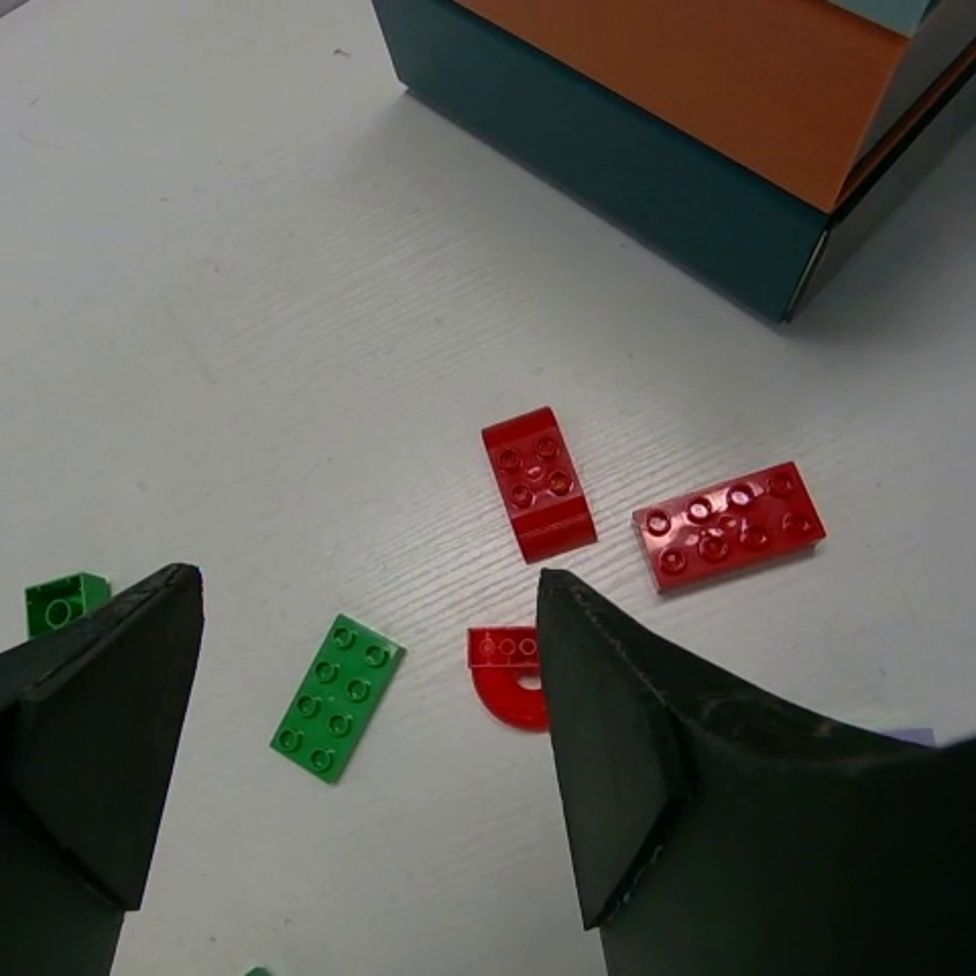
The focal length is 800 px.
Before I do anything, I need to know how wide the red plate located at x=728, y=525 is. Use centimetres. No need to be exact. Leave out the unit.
3
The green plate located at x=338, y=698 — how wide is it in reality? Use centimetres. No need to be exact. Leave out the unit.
3
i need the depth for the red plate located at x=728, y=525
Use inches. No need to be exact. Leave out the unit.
12
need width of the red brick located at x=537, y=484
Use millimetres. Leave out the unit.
31
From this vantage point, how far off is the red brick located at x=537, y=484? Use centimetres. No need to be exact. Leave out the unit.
33
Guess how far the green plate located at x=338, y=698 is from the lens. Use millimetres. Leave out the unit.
336
